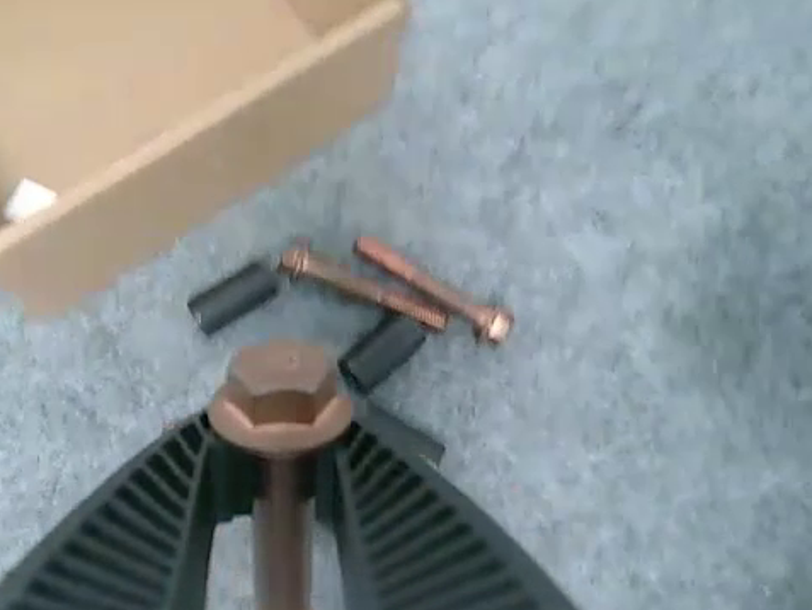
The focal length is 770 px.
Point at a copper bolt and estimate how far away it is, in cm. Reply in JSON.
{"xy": [491, 321], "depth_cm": 31.5}
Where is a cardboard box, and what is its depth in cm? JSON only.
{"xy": [116, 45], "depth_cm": 37.3}
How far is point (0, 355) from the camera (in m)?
0.314
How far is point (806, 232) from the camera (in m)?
0.358
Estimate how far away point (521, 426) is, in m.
0.315
